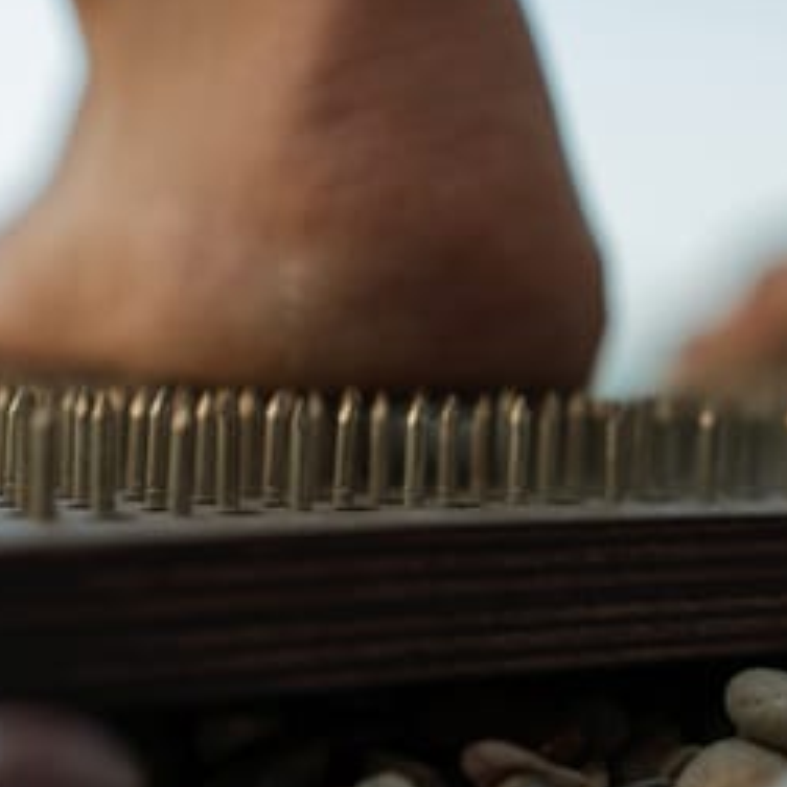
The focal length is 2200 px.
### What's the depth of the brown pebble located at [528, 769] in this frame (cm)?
25.2 centimetres.

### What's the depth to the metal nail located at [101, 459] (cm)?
24.9 centimetres.

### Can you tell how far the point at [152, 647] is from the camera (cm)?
23.1 centimetres.

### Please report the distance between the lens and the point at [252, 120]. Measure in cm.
30.1 centimetres.

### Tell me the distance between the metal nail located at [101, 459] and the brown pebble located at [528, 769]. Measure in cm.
6.0 centimetres.

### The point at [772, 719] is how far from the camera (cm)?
25.5 centimetres.

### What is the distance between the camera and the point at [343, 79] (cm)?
29.7 centimetres.

